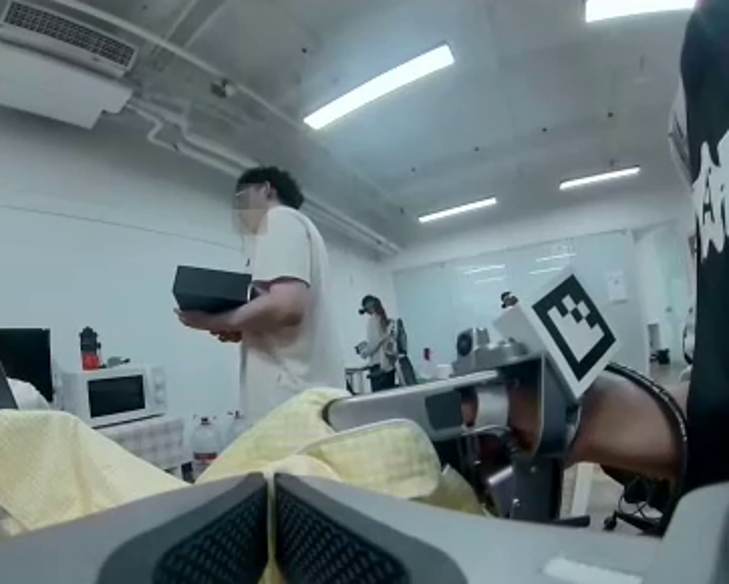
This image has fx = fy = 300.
camera depth of the spot at pixel column 53, row 401 (m) = 0.94
greater camera distance (the spot at pixel column 131, row 288, the spot at pixel column 246, row 498) = spot at pixel column 131, row 288
sensor-to-spot at pixel column 403, row 238 distance (m) = 6.39
the spot at pixel column 156, row 73 depth (from camera) (m) = 1.80
